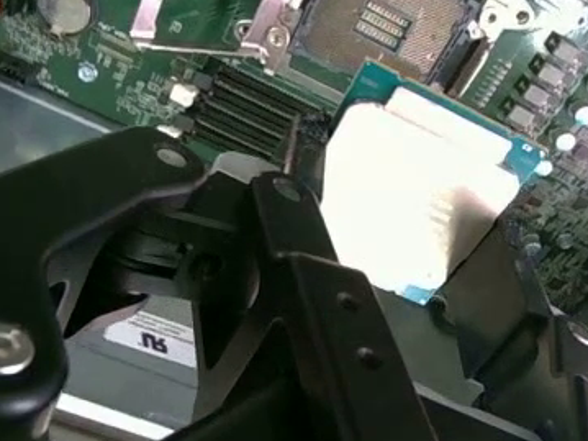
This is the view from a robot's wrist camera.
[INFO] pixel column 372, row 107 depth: 138 mm
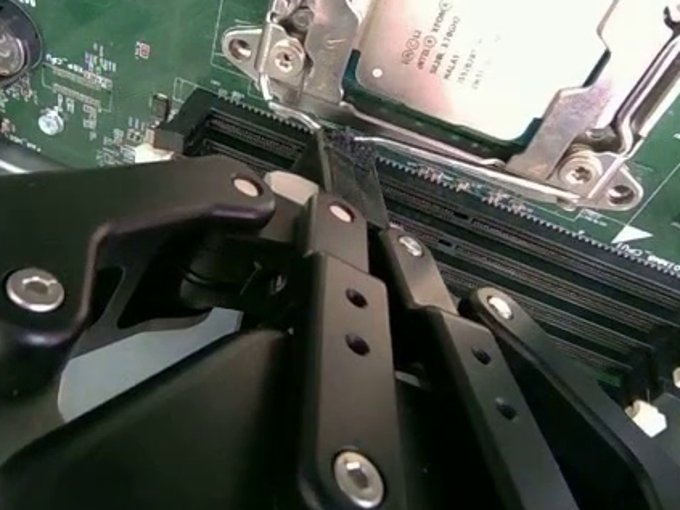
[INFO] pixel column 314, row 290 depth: 95 mm
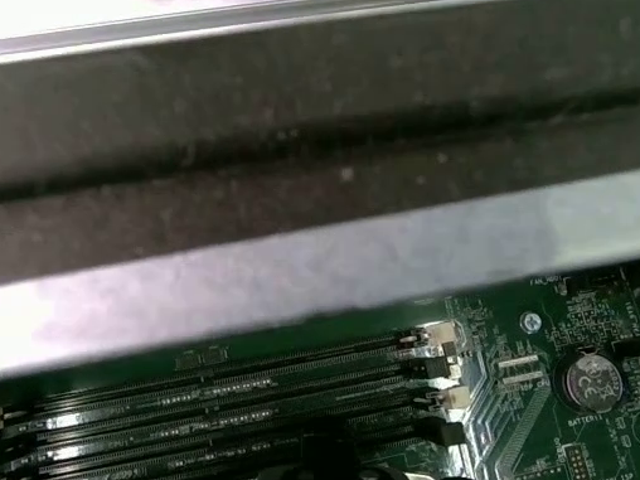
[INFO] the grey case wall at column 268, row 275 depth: 29 mm
